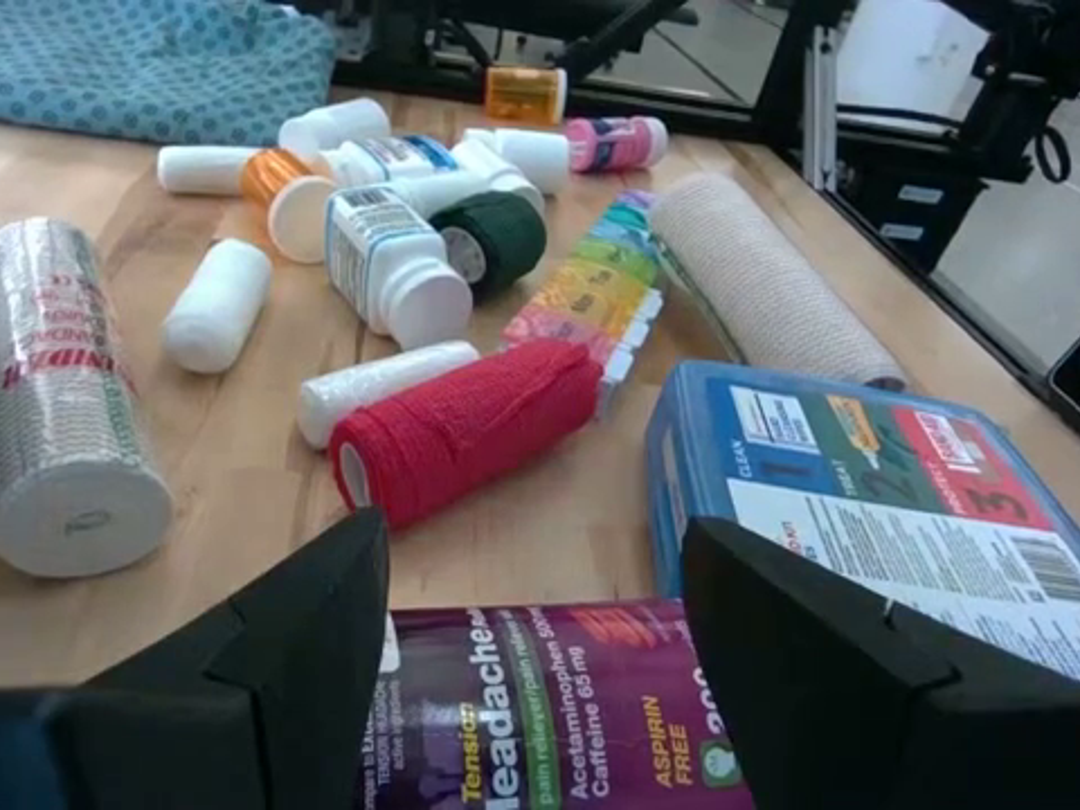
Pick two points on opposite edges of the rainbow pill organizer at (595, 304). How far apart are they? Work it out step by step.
Actual size ~ 5.3 cm
Opposite edges: (563, 262), (650, 322)
Size in pixels = sqrt((650 - 563)**2 + (322 - 262)**2) = 106 px
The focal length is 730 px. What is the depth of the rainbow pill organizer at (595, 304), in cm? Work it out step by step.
Distance = focal length * actual size / size in pixels = 730 * 5.3 / 106 = 36.5 cm
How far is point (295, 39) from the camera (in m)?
0.56
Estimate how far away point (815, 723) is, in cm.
7.2
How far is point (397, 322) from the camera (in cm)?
32.0
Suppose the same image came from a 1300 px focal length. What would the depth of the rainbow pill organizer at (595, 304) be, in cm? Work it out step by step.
Distance = focal length * actual size / size in pixels = 1300 * 5.3 / 106 = 65.0 cm
